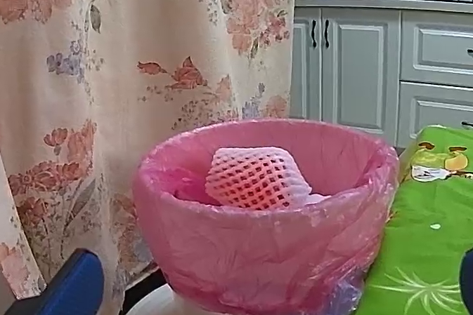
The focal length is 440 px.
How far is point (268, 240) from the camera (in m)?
0.30
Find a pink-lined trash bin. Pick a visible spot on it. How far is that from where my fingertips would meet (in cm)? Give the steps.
Where the fingertips would meet: at (281, 244), depth ≈ 13.1 cm
Pink-lined trash bin: at (262, 278), depth ≈ 30.4 cm
Ahead = object depth − fingertip depth = 30.4 − 13.1 = 17.3 cm
Right of the fingertips ≈ -1.4 cm
Down from the fingertips ≈ 7.3 cm
Distance = √(ahead² + right² + down²) = √(17.3² + (-1.4)² + 7.3²) = 18.8 cm
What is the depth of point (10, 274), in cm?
30.7
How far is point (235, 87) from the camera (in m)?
0.68
